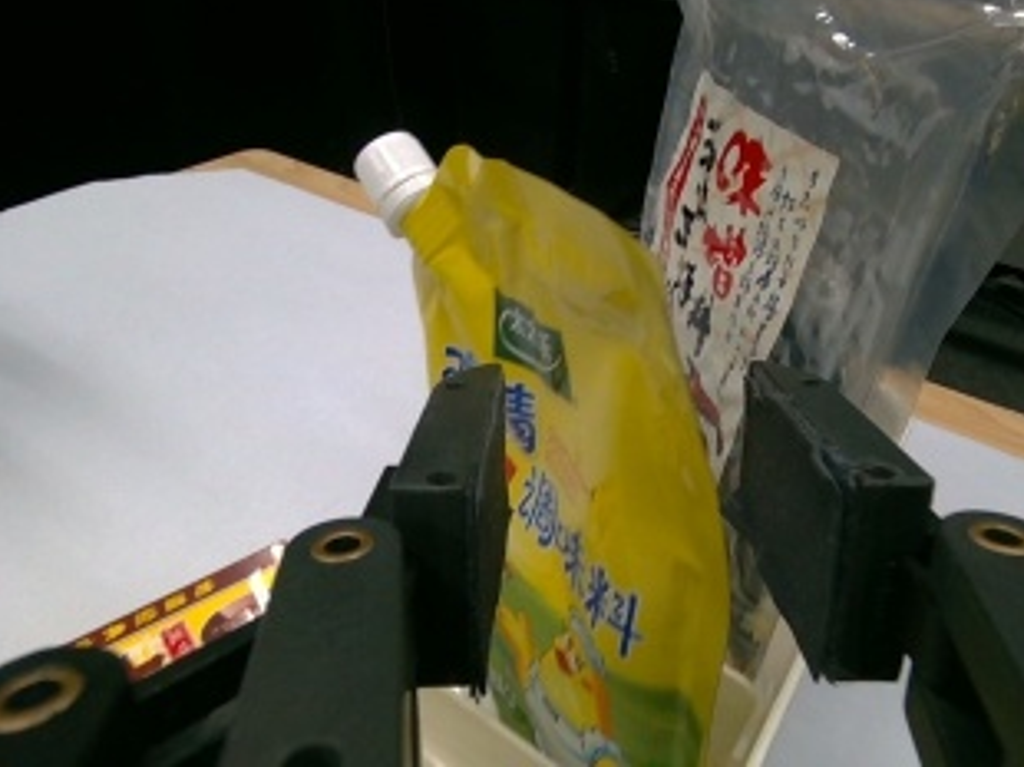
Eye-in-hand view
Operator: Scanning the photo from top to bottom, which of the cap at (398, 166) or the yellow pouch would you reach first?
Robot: the cap
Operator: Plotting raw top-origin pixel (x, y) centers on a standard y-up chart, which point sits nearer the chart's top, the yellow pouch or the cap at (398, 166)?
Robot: the yellow pouch
